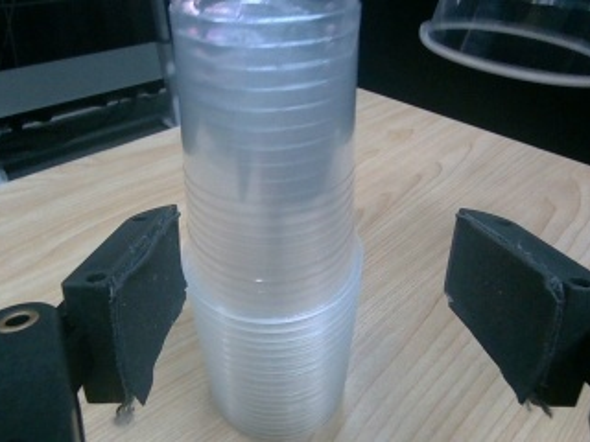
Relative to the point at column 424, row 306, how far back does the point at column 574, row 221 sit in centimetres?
7.4
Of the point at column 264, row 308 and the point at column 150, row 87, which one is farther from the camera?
point at column 150, row 87
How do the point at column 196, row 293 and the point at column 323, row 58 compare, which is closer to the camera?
point at column 323, row 58
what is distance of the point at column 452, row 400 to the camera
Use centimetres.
20.6
